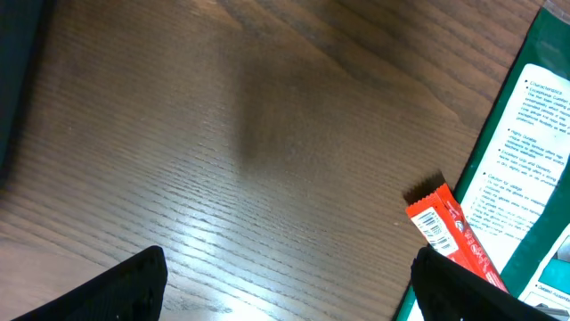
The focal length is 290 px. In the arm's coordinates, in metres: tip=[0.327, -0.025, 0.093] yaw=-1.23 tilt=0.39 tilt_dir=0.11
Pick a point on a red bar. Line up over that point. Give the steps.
Red bar: at (450, 236)
Going straight down, the gripper lands at: (272, 198)
Offset right in the image: about 0.116 m
Offset up in the image: about -0.022 m
Image right, in the arm's axes = (cos(yaw), sin(yaw)) = (cos(-1.23), sin(-1.23)) = (0.334, -0.942)
Image up, in the arm's axes = (-sin(yaw), cos(yaw)) = (0.942, 0.334)
Move = offset right * image right + offset up * image up = 0.116 * (0.334, -0.942) + (-0.022) * (0.942, 0.334) = (0.018, -0.117) m
Target = tip + move = (0.327, -0.025) + (0.018, -0.117) = (0.345, -0.142) m
Distance to move = sqrt(0.018^2 + (-0.117)^2) = 0.118 m
Lined up before the move (within 0.02 m)? 0.118 >= 0.02, so no
